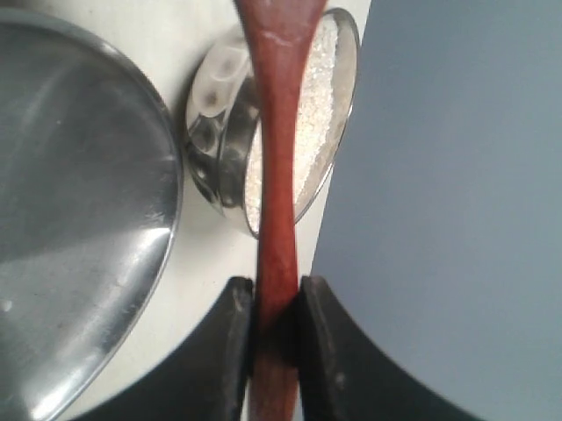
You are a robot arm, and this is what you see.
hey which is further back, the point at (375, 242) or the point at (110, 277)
The point at (375, 242).
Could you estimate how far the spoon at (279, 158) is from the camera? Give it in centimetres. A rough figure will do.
10 centimetres.
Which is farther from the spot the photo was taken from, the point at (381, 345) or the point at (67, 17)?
The point at (381, 345).
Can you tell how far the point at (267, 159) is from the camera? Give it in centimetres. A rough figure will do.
10 centimetres.
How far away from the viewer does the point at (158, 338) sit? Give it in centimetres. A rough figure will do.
32 centimetres.
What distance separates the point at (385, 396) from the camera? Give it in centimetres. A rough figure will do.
7 centimetres.
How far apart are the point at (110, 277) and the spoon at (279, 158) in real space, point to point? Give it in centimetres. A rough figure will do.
17 centimetres.
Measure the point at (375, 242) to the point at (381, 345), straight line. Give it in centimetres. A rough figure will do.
28 centimetres.
